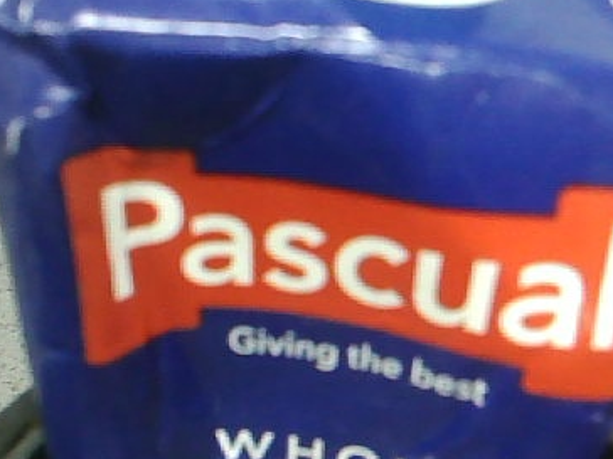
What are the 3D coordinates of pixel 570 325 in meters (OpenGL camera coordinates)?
(0.022, -0.008, -0.069)

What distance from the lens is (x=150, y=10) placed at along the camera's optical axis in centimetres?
5.8

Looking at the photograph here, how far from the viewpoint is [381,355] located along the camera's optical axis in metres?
0.073

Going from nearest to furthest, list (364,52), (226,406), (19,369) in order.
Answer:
(364,52) → (226,406) → (19,369)

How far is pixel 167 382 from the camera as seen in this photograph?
0.250 feet

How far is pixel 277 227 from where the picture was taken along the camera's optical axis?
6.7 cm

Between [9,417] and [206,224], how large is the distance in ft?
0.155

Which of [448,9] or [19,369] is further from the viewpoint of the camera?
[19,369]

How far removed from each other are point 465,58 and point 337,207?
15 mm

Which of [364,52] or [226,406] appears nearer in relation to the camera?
[364,52]

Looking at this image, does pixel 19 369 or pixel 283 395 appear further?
pixel 19 369

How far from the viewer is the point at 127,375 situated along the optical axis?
7.4cm

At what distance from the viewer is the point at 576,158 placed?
6.1cm

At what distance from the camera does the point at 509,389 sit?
0.073m

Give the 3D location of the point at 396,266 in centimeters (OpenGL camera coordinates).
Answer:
(0.7, -0.3, -6.8)

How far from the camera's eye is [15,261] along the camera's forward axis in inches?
2.66

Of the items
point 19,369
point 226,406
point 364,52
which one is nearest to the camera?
point 364,52

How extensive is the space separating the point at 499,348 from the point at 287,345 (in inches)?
0.73

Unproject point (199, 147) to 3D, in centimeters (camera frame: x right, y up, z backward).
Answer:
(-0.8, 0.6, -6.2)

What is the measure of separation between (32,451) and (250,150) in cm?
4.8

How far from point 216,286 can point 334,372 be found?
14 mm

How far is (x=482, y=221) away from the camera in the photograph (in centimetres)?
6.4

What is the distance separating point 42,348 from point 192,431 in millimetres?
17
